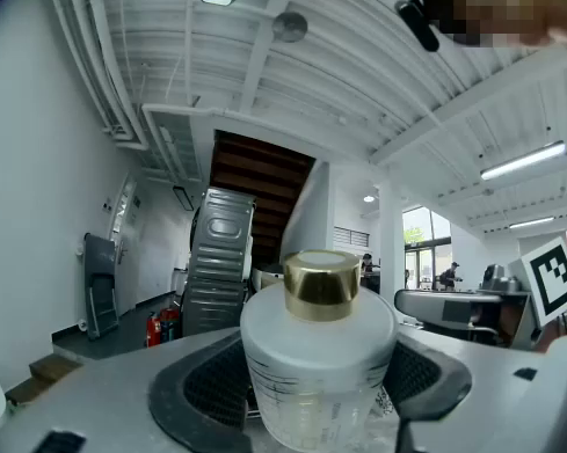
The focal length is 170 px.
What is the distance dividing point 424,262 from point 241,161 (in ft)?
23.25

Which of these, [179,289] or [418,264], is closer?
[179,289]

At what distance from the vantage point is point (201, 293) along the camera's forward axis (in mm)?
1389

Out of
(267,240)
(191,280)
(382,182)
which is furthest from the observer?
(267,240)

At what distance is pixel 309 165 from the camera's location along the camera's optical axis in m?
2.25

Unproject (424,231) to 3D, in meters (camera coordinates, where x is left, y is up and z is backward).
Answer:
(-5.492, -0.070, -5.513)

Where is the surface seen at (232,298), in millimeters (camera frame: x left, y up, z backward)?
(463, -623, -1458)

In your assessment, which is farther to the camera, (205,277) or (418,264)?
(418,264)

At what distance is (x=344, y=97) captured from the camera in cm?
141.8

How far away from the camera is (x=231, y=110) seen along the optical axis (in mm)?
1532

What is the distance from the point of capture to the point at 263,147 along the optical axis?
2.08 m

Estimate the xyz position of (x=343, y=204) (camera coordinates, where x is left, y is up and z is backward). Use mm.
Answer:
(-1874, 719, -5268)

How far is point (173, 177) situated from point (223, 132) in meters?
1.37

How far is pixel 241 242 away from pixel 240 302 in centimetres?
54.3

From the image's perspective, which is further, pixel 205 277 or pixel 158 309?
pixel 158 309

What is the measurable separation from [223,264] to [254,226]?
1533 millimetres

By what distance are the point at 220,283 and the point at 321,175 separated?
1.72 metres

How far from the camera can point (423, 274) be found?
5.21 metres

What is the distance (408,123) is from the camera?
1452 mm

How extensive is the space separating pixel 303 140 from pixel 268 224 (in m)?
1.57

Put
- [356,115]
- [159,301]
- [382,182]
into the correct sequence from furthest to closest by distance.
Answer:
[159,301], [382,182], [356,115]

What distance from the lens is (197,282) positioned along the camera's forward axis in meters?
1.40

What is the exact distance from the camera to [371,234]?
17.922 feet
